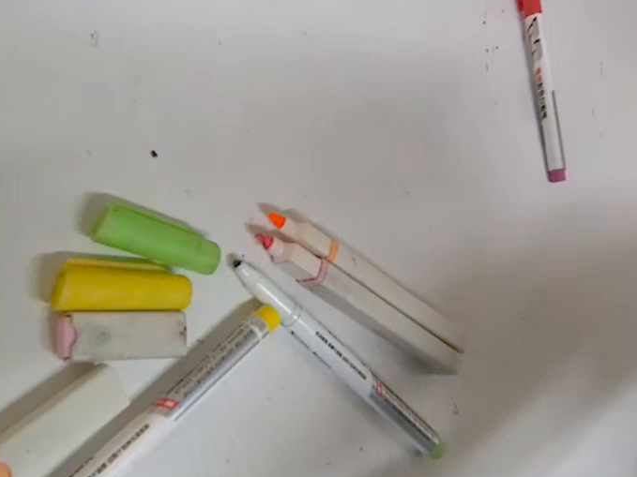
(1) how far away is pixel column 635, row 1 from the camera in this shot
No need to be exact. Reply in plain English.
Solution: Maybe 557 millimetres.
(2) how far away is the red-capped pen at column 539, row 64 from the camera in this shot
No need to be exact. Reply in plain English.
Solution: Maybe 397 millimetres.
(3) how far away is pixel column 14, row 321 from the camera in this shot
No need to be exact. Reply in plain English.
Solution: Maybe 176 millimetres.
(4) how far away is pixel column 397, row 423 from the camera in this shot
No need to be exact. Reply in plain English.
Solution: Maybe 268 millimetres.
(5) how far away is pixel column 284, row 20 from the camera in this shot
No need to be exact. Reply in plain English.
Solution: Maybe 263 millimetres.
